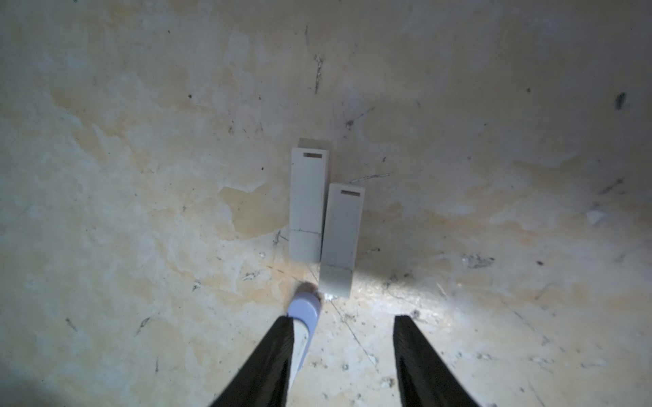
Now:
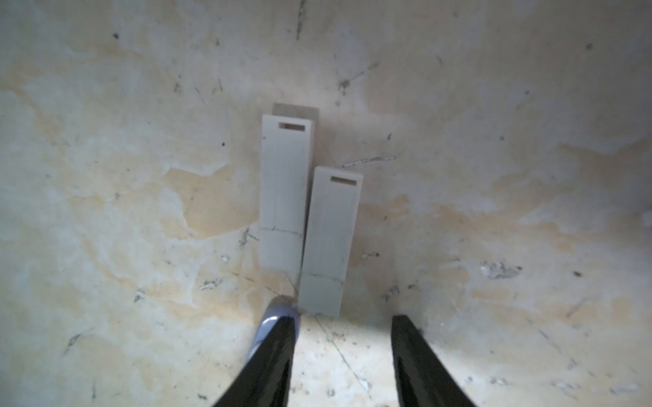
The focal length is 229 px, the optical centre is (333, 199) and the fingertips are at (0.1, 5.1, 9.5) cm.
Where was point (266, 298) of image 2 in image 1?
[293, 286]
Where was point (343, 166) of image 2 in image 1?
[350, 182]
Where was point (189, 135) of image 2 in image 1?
[238, 163]
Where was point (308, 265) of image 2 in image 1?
[325, 258]
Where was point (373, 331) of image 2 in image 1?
[378, 313]
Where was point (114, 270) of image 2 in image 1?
[179, 265]
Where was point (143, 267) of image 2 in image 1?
[200, 262]
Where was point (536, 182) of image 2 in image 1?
[498, 190]
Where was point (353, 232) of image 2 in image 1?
[359, 232]
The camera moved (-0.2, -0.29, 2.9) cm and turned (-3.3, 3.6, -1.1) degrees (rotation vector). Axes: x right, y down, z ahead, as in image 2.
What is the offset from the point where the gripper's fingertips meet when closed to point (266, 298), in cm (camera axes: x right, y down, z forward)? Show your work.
Match in image 1: (293, 286)
Lens distortion: small
Corrected for the turn = (293, 286) rotated by (3.3, -3.6, 1.1) degrees = (277, 271)
Parallax in y = 271 − 298 = -27 px
Pixels from centre = 271 − 199 = 72 px
Depth = (focal length × move down − pixels from centre × move ahead) ÷ parallax = (229 × (-0.29) − 72 × 2.9) ÷ (-27) = (-66.41 − 208.8) ÷ (-27) = -275.21 ÷ (-27) = 10.2 cm
Right of the camera ≈ -3.0 cm
Down from the camera ≈ 4.2 cm
Offset = (right, down, depth) − fingertips = (-3.0, 4.2, 10.2) − (0.1, 5.1, 9.5) = (-3.1, -0.9, 0.7) cm
Between the fingers? maybe
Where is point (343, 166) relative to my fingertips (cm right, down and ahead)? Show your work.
Match in image 1: (350, 182)
Lens distortion: small
Corrected for the turn = (350, 182) rotated by (3.3, -3.6, 1.1) degrees = (336, 169)
Parallax in x = 336 − 343 = -7 px, too small to triangulate
Depth ≈ 8.6 cm
Right of the camera = (x − centre x) × depth ÷ focal length = (343 − 333) × 8.6 ÷ 229 = 0.4 cm
Down from the camera = (y − centre y) × depth ÷ focal length = (166 − 199) × 8.6 ÷ 229 = -1.2 cm
Offset = (right, down, depth) − fingertips = (0.4, -1.2, 8.6) − (0.1, 5.1, 9.5) = (0.3, -6.3, -0.9) cm
Between the fingers? no
